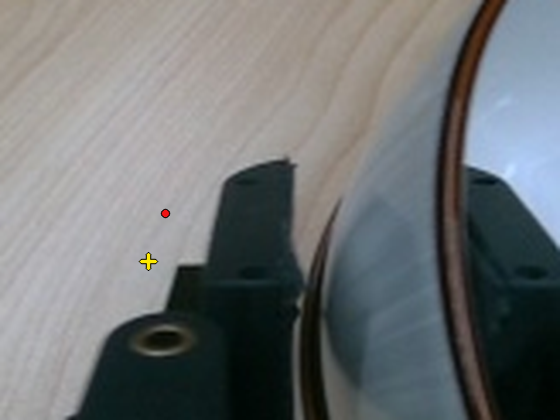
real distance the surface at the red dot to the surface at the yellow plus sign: 1.7 cm
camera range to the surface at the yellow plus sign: 22.4 cm
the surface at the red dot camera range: 23.2 cm
